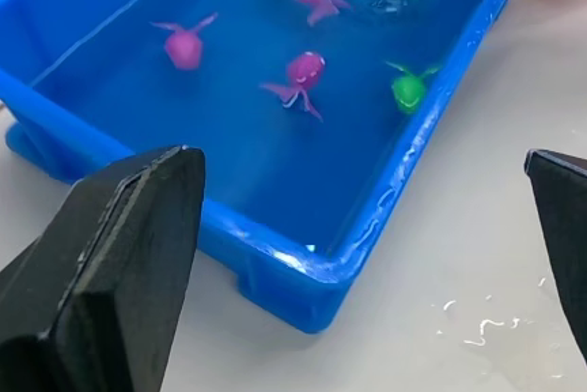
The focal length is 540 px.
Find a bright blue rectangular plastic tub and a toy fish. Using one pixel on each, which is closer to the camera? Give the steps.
Bright blue rectangular plastic tub: pixel (19, 14), depth ≈ 23.4 cm
Toy fish: pixel (306, 68), depth ≈ 28.9 cm
Depths: 23.4 < 28.9
Answer: bright blue rectangular plastic tub
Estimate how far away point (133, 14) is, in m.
0.296
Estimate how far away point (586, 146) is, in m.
0.337
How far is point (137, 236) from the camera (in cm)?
6.4
